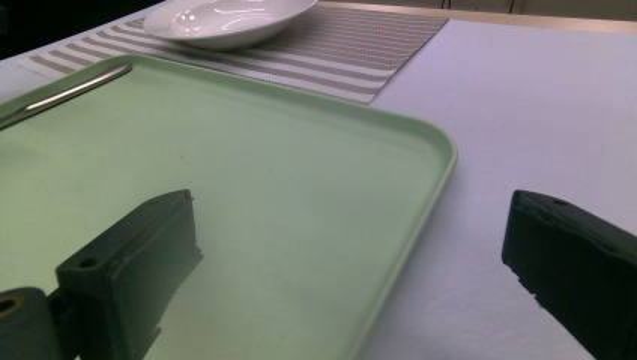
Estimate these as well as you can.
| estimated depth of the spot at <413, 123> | 8.3 in. |
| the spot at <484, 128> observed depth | 8.8 in. |
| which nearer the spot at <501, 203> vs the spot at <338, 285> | The spot at <338, 285>. |
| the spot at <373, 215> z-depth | 6.9 in. |
